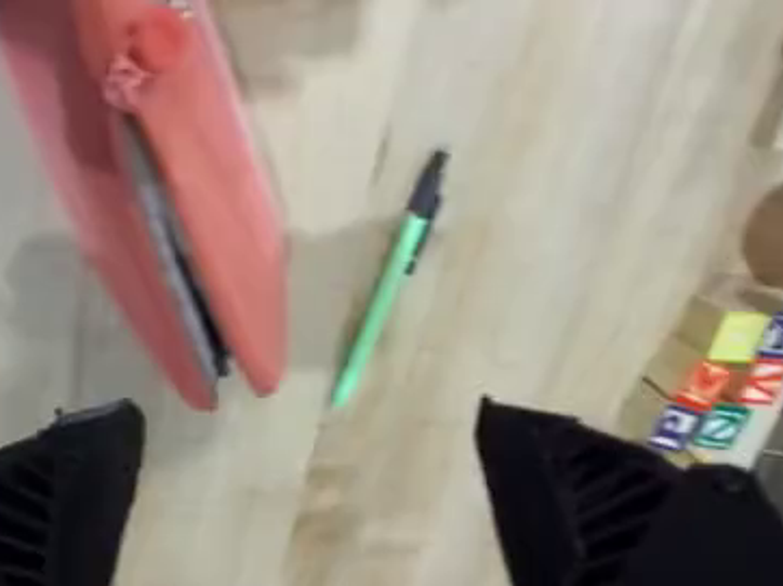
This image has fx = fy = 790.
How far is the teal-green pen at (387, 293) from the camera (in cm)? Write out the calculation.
Physical size: about 14.4 cm
Edge pixels: (343, 406), (445, 151)
Size in pixels = sqrt((445 - 343)^2 + (406 - 151)^2) = 275 px
Depth = focal length * physical size / size in pixels = 790 * 14.4 / 275 = 41.4 cm
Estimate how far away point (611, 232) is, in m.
0.430
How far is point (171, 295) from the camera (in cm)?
30.1
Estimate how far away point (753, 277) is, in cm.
46.5
